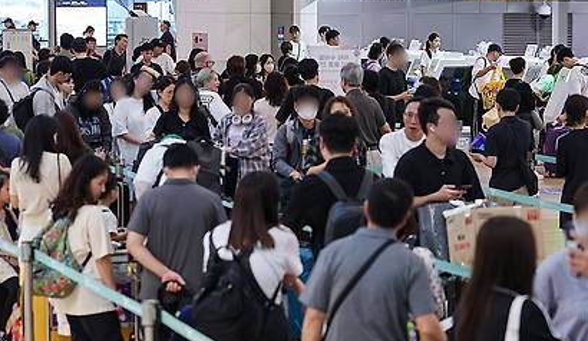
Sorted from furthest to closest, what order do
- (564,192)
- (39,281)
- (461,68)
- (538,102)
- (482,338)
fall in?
(461,68)
(538,102)
(564,192)
(39,281)
(482,338)

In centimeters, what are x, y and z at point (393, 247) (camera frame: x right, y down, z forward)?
(37, 28, 583)

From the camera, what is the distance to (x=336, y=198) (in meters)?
8.03

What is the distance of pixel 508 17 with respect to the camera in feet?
88.5

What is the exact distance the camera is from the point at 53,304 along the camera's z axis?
8686 millimetres

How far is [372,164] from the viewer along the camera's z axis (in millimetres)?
12382

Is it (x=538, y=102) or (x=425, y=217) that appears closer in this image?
(x=425, y=217)

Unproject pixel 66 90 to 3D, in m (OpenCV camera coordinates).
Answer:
(-2.08, -0.73, 14.49)

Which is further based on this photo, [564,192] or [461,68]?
[461,68]

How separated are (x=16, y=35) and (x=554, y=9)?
8.17 meters

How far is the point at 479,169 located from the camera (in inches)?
777

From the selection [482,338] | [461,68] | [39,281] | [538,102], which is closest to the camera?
[482,338]

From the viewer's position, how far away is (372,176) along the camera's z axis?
833 cm

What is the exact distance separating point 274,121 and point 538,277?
728cm

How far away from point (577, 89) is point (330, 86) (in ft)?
13.5

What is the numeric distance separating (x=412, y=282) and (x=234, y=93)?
5.54m

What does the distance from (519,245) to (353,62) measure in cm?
904

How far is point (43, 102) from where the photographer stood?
13190 mm

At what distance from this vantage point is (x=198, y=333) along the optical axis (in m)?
6.58

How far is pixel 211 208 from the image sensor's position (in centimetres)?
783

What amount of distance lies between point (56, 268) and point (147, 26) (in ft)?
55.5

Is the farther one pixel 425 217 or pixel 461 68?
pixel 461 68

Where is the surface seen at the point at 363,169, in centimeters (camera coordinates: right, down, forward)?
(36, 0, 817)
